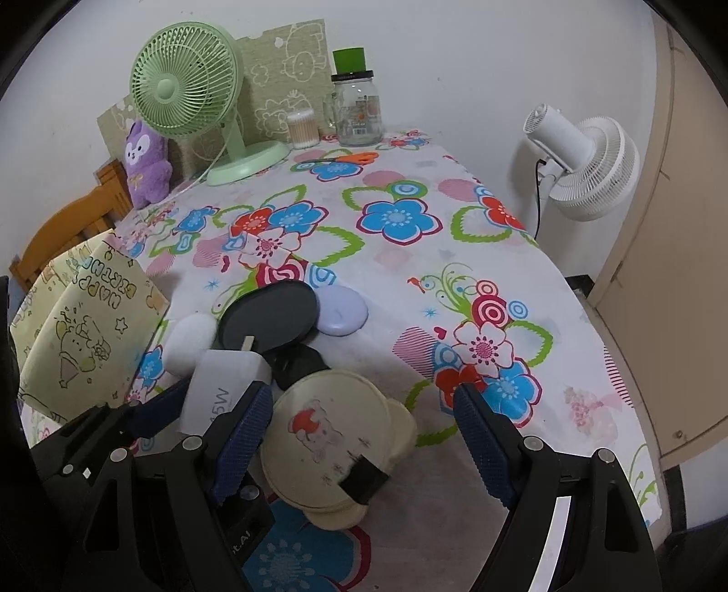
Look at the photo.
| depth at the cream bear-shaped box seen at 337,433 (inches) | 4.2 |
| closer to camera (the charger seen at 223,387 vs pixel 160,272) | charger seen at 223,387 |
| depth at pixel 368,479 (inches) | 3.7 |
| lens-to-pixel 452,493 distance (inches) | 4.4 |
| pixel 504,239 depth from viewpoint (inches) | 9.0 |
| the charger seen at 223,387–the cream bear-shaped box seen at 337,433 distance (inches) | 2.9 |
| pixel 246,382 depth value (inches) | 5.5 |
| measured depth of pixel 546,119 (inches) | 14.3 |
